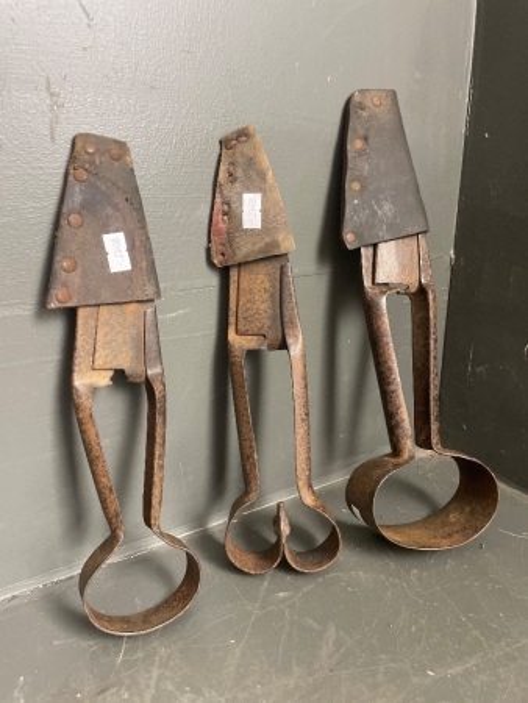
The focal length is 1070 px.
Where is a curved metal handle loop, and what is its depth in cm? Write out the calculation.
Location: (105, 483)
Opposite edges: (96, 308), (146, 630)
Apparent size = √((146 − 96)² + (630 − 308)²) = 326 px
Real size ≈ 21.0 cm
Distance = focal length × real size / apparent size = 1070 × 21.0 / 326 = 68.9 cm
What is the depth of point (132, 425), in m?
0.741
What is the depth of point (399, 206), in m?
0.764
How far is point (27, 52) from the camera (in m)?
0.634
